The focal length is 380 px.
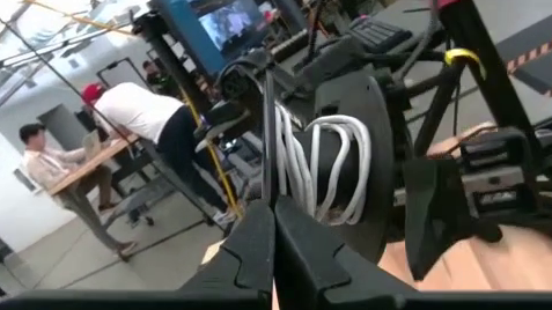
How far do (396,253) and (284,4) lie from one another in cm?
118.4

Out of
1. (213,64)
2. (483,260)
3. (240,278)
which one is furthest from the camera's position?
(213,64)

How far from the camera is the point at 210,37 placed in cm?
106.9

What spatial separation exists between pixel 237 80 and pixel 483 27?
367 mm

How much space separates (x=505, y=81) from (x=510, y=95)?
0.025 metres

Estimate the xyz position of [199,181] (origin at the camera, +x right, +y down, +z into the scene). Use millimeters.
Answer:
(-548, 185, 2632)

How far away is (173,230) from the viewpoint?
11.417 ft

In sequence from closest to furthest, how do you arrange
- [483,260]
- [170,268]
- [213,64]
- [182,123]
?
[483,260]
[213,64]
[182,123]
[170,268]

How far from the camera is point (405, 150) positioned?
286 mm

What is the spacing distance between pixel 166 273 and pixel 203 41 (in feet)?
7.577

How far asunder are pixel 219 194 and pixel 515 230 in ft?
7.542

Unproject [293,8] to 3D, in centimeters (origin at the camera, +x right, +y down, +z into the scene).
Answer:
(6.6, -58.9, 151.0)

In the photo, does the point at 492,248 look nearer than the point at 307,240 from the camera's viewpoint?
No

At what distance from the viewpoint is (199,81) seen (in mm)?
1188

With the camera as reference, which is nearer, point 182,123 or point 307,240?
point 307,240

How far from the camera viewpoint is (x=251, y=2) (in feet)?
4.804

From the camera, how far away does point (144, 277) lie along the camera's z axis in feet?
9.875

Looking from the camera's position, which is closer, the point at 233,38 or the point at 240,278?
the point at 240,278

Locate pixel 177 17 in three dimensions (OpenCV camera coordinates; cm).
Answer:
(-26.2, -36.4, 96.7)

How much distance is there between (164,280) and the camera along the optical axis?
278.3 cm

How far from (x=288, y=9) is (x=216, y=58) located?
0.596 metres

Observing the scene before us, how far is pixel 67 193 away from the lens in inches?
126.77

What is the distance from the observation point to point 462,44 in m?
0.581
